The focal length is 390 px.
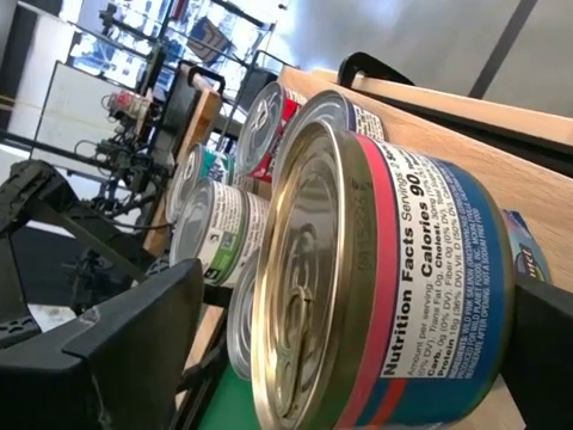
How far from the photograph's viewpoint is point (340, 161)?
0.090 m

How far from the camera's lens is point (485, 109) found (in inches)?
13.74

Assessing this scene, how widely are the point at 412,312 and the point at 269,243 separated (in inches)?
2.68

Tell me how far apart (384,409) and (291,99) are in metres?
0.266

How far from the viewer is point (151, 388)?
0.256 feet

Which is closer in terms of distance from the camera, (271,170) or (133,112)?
(271,170)

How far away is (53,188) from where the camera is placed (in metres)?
0.574

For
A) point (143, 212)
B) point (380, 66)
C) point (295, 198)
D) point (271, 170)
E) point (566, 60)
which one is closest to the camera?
point (295, 198)

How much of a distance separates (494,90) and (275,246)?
1552 millimetres

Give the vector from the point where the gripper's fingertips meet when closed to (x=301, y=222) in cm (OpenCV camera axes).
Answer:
(-1.2, -1.6, 1.2)

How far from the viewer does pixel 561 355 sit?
2.83 inches

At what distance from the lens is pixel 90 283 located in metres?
1.747

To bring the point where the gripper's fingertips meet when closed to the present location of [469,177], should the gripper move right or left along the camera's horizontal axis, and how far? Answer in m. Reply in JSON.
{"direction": "right", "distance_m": 0.032}

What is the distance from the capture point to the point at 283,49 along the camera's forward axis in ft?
11.827

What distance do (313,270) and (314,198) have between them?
0.021 meters

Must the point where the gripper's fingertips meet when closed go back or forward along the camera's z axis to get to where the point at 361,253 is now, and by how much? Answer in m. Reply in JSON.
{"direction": "back", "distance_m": 0.028}

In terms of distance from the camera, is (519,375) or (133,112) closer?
(519,375)

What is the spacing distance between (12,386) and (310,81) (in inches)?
13.12

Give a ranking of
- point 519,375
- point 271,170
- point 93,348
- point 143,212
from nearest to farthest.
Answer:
point 93,348 < point 519,375 < point 271,170 < point 143,212

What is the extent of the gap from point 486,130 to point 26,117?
4.644 m

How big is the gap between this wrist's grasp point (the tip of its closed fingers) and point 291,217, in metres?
0.029

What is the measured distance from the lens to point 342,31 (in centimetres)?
265.3

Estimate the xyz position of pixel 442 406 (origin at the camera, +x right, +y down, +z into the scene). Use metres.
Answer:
(0.036, 0.044, 0.088)

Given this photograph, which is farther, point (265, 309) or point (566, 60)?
point (566, 60)

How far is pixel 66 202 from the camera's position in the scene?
23.12 inches

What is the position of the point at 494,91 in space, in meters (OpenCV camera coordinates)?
(0.771, -0.457, 1.391)

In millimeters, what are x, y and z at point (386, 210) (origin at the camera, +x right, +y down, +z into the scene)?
(22, -1, 84)
